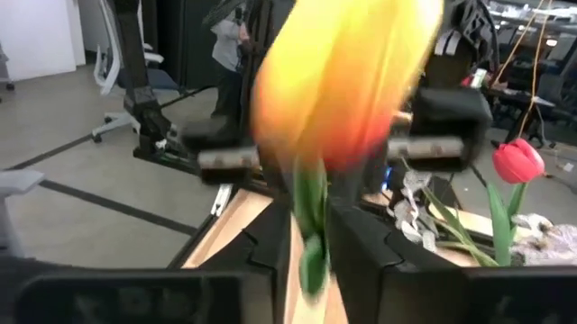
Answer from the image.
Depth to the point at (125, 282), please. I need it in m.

0.03 m.

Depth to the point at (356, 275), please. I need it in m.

0.07 m.

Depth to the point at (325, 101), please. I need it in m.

0.09 m.

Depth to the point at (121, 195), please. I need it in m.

1.82 m.

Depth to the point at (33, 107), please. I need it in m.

2.67 m.

